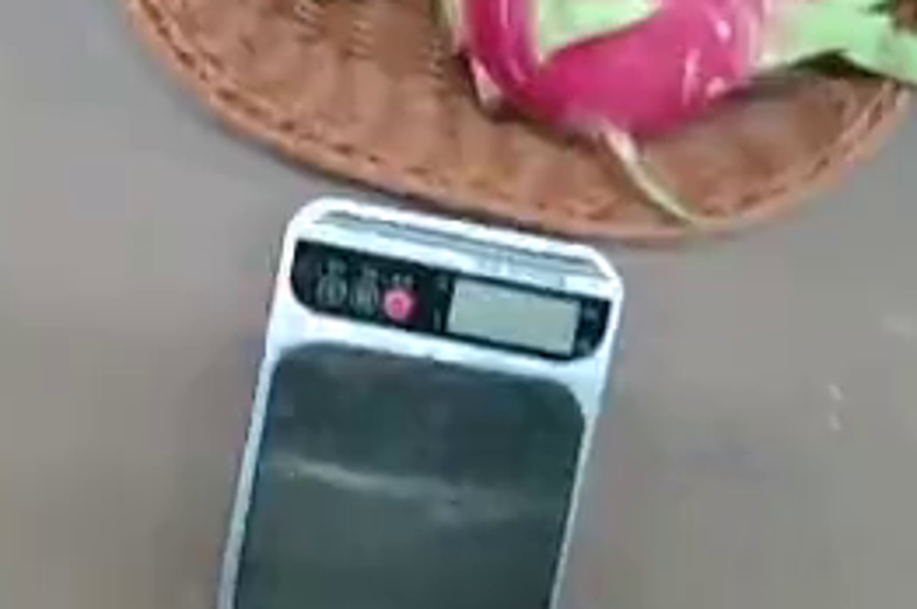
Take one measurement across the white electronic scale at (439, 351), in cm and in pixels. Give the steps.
True size ≈ 14.4 cm
Edges: (252, 413), (579, 477)
Size in pixels = √((579 − 252)² + (477 − 413)²) = 333 px
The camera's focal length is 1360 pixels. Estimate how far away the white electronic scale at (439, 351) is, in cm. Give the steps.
Depth = focal length × true size / size in pixels = 1360 × 14.4 / 333 = 58.8 cm
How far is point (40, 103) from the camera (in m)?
0.606
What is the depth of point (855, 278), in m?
0.599
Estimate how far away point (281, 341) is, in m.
0.593
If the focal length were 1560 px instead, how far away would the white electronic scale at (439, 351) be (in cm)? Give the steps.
Depth = focal length × true size / size in pixels = 1560 × 14.4 / 333 = 67.5 cm
